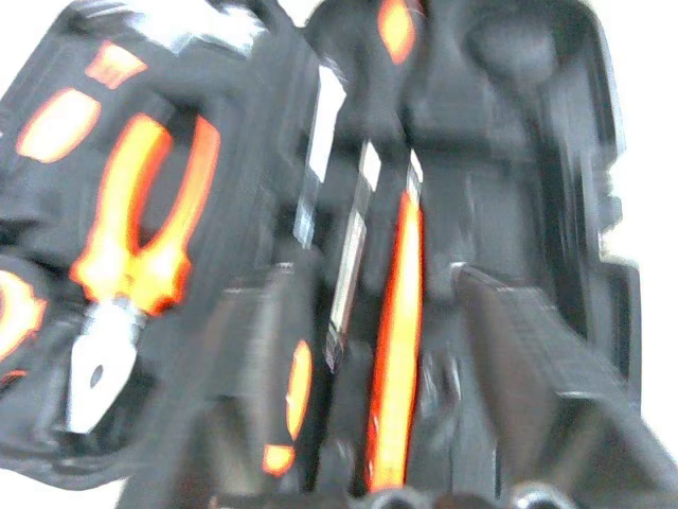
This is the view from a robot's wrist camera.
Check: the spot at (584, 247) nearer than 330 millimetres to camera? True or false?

True.

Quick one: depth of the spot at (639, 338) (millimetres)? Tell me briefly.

137 millimetres.

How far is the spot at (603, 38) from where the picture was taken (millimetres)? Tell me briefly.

Roughly 180 millimetres.

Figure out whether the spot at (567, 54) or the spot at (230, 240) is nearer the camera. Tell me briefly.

Pretty sure it's the spot at (230, 240).

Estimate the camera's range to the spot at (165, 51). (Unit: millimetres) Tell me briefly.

It's roughly 193 millimetres from the lens.

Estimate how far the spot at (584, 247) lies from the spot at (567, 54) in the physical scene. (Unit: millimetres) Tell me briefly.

Approximately 95 millimetres.

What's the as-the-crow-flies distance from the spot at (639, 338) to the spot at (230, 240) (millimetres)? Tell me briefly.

Approximately 147 millimetres.

